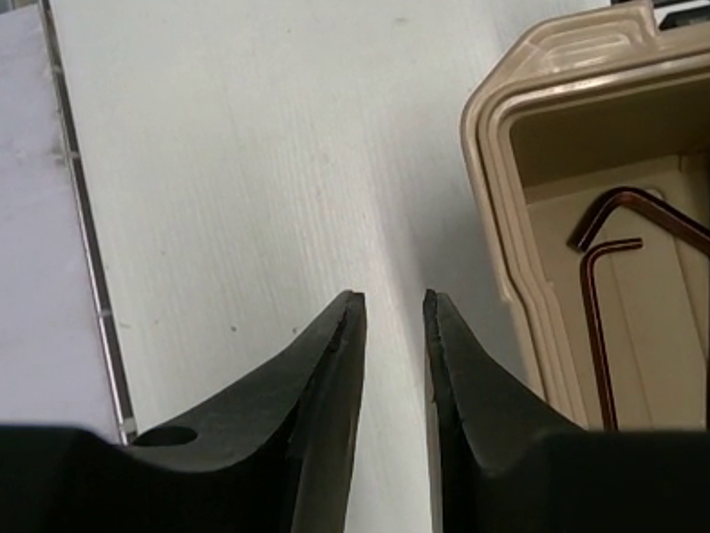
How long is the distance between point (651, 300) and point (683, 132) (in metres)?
0.105

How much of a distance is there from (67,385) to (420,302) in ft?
0.677

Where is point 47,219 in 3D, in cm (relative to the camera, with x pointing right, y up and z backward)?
(-17.8, 2.8, -42.8)

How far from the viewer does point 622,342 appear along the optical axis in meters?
0.374

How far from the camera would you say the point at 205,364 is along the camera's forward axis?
0.412 m

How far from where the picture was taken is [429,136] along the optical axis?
15.68 inches

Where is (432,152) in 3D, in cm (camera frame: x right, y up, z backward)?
(4.4, 6.5, -39.8)

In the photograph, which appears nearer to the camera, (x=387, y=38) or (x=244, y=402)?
(x=244, y=402)

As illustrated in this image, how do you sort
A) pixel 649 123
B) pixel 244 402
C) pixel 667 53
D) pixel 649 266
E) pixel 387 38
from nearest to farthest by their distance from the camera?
pixel 244 402, pixel 667 53, pixel 649 123, pixel 649 266, pixel 387 38

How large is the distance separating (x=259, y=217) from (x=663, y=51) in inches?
9.95

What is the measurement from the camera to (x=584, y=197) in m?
0.379

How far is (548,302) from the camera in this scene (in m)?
0.224

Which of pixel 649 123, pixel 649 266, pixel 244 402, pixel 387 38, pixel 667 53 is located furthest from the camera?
pixel 387 38

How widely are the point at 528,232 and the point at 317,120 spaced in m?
0.211

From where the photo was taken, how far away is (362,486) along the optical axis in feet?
1.297

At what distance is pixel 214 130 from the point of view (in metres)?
0.418

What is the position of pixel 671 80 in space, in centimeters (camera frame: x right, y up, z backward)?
(10.5, 6.2, -22.3)

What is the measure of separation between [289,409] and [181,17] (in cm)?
38.7

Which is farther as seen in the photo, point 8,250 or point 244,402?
point 8,250

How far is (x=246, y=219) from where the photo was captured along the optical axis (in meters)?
0.412

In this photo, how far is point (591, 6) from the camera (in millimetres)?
386

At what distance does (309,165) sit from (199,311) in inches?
4.10

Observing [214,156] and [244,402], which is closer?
[244,402]
